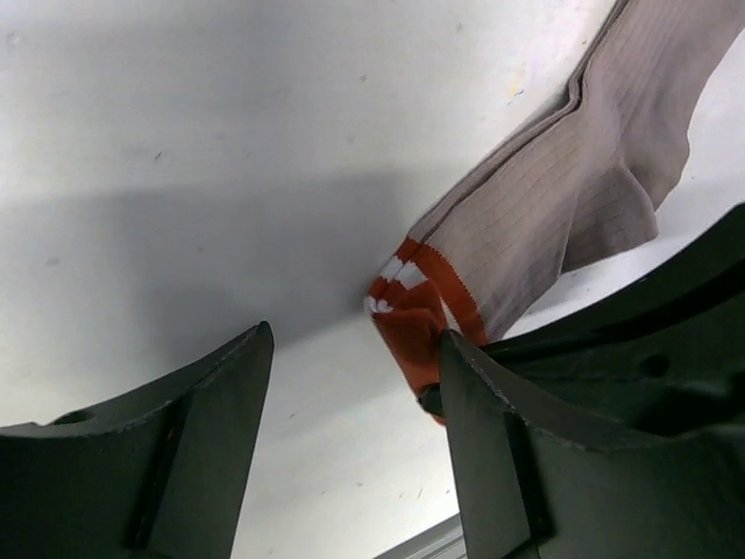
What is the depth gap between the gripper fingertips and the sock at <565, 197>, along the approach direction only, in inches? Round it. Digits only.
3
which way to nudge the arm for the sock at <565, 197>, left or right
right
